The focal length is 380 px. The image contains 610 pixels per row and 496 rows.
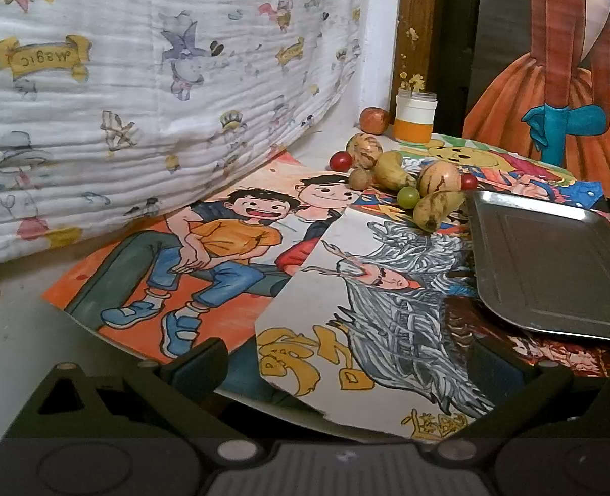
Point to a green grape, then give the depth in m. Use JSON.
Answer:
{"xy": [408, 196], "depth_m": 0.399}

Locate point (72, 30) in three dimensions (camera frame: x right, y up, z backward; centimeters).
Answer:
(-14.9, 13.3, -17.1)

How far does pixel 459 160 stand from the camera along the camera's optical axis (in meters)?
0.636

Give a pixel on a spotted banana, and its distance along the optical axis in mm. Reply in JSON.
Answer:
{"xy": [437, 210], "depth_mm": 348}

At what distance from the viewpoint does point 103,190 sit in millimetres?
241

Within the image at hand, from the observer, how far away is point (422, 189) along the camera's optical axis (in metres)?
0.427

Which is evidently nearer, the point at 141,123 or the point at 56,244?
the point at 56,244

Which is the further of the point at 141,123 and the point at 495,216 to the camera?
the point at 495,216

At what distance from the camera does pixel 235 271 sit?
27.4 centimetres

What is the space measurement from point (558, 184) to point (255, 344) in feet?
1.772

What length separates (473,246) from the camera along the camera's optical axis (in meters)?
0.305

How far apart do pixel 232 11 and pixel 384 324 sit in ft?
0.978

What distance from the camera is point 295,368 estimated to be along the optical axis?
0.593ft

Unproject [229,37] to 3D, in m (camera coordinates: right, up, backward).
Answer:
(-0.074, 0.193, -0.302)

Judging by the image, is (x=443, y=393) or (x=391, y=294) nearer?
(x=443, y=393)

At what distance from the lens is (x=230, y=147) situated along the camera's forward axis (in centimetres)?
35.9

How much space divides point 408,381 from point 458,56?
0.975 metres

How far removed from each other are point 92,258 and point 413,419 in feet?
0.815

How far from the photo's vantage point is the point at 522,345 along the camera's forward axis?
0.664 ft
